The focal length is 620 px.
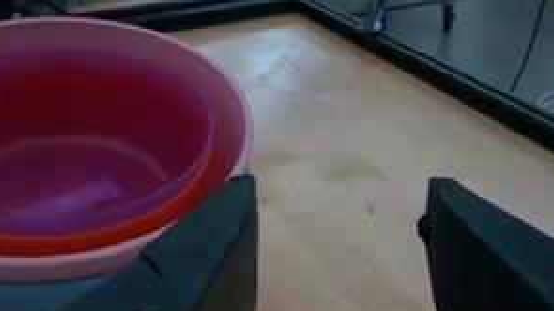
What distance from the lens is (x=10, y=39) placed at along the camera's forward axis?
302 mm

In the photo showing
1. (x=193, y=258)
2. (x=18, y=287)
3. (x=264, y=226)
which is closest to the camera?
(x=193, y=258)

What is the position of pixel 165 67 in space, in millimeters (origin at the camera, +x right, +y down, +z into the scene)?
(-55, -44, 304)

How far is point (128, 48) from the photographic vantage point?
311 millimetres

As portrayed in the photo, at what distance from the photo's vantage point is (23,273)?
0.617 feet

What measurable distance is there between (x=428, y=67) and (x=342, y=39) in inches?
5.80

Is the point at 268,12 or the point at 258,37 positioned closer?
the point at 258,37

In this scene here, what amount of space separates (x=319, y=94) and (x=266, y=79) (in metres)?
0.065

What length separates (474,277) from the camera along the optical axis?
0.083 metres

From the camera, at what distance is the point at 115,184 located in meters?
0.310

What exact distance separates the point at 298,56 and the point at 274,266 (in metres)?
0.348

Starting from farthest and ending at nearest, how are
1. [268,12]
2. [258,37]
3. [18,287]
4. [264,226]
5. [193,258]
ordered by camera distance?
[268,12] → [258,37] → [264,226] → [18,287] → [193,258]

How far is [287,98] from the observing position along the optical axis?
56.7 centimetres

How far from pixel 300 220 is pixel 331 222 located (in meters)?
0.019

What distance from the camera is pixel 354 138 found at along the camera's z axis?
495 millimetres

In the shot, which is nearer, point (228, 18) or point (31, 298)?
point (31, 298)

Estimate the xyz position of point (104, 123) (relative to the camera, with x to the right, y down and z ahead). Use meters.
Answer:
(-0.091, -0.017, 0.325)

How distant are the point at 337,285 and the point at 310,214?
0.224 ft

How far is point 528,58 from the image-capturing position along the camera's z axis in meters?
2.683

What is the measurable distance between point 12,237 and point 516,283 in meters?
0.181

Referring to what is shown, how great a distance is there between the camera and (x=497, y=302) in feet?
0.252

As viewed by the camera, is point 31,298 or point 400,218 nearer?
point 31,298

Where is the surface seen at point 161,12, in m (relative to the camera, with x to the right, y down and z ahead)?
(-0.150, -0.186, 0.792)
